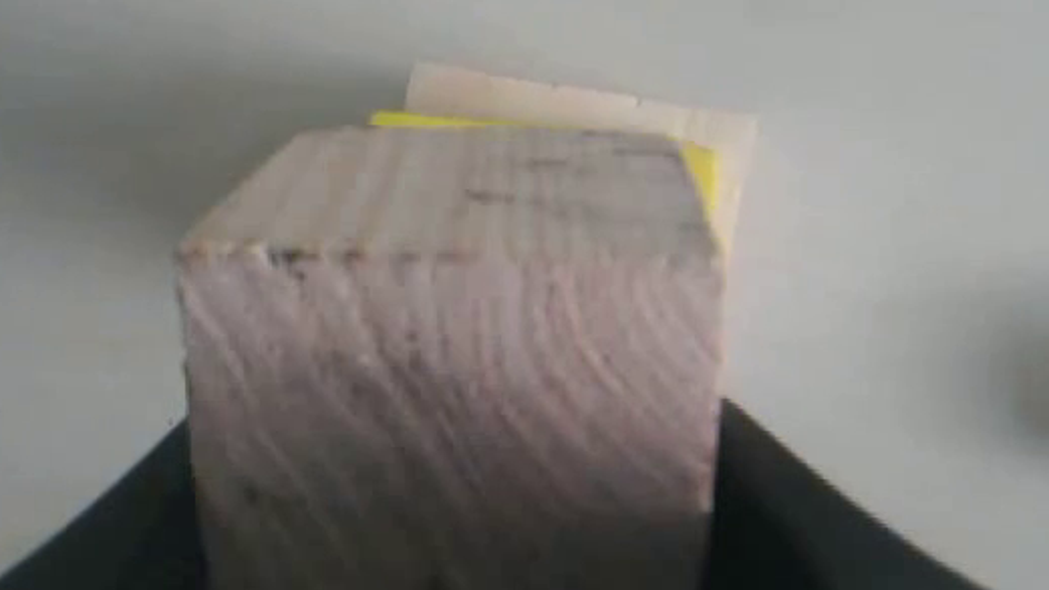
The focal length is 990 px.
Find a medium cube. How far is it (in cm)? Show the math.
Pixel: (454, 421)
Edge pixels: (188, 396), (716, 429)
Span in the image = √((716 − 188)² + (429 − 396)²) = 529 px
True span ≈ 4.8 cm
Depth = focal length × true span ÷ span in the image = 990 × 4.8 ÷ 529 = 9.0 cm
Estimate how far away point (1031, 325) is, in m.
0.28
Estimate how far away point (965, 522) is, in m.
0.28
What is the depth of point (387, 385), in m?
0.09
